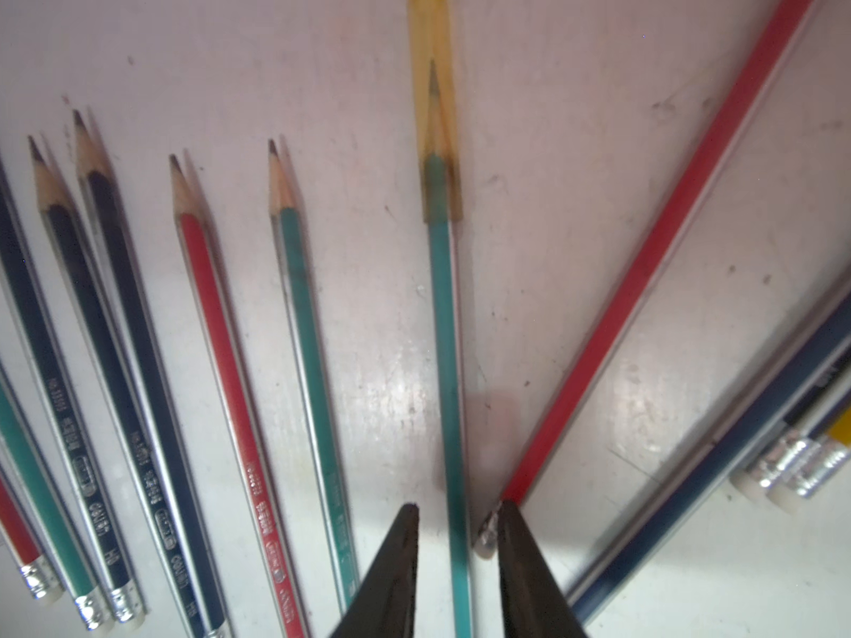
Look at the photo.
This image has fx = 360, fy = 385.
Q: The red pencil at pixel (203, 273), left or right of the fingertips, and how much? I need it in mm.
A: About 76 mm left, I think.
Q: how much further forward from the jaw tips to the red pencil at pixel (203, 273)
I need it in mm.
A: Approx. 35 mm.
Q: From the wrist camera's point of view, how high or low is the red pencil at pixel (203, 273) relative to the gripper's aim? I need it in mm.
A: Nudge it 52 mm up.
